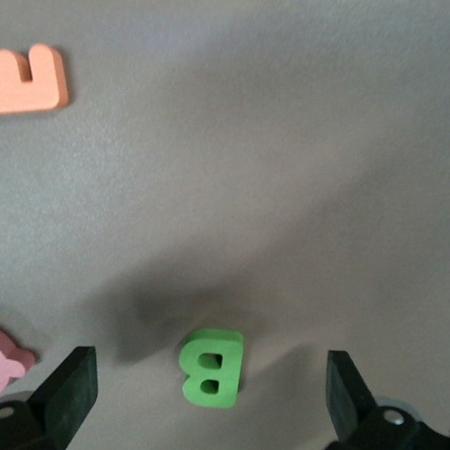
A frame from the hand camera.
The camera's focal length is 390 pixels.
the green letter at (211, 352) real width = 0.9 in
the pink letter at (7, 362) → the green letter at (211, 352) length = 3.2 in
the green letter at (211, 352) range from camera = 6.1 in
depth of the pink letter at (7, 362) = 6.1 in
